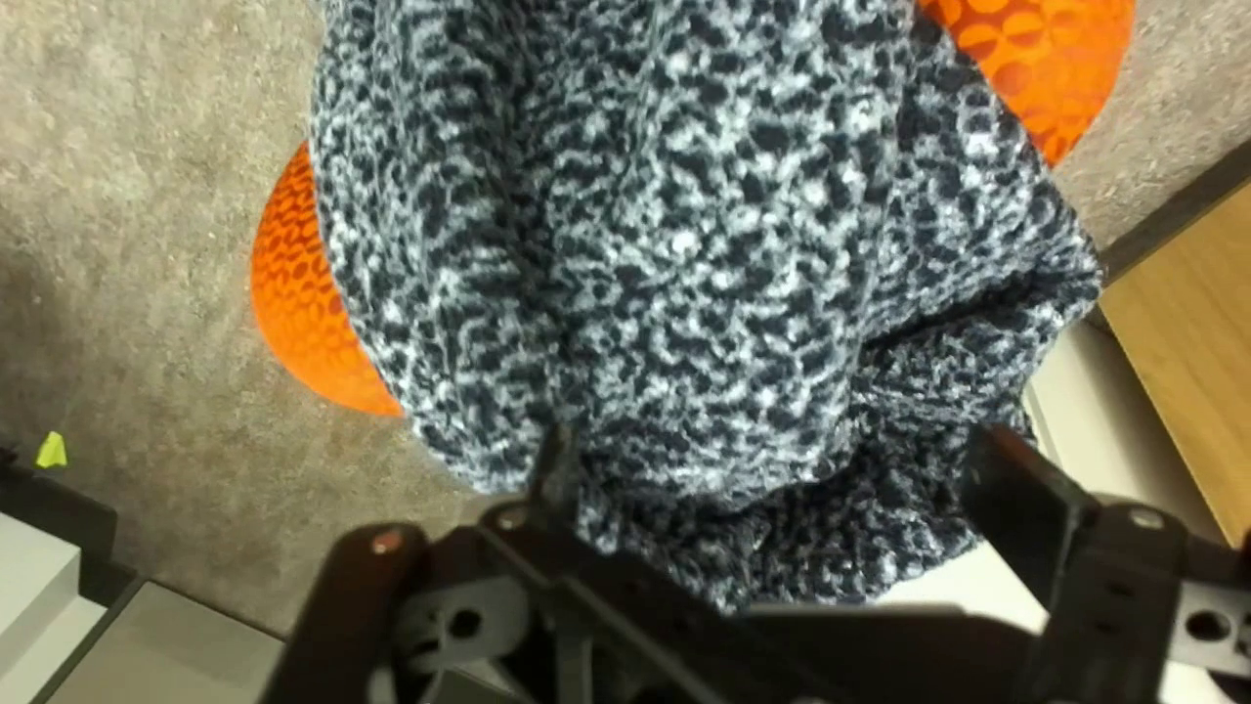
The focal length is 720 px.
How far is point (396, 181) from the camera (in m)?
0.280
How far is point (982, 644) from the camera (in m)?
0.089
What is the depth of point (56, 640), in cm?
254.2
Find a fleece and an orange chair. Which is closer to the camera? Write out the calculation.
Fleece: pixel (684, 245), depth ≈ 23.9 cm
Orange chair: pixel (313, 313), depth ≈ 39.8 cm
Depths: 23.9 < 39.8
Closer: fleece
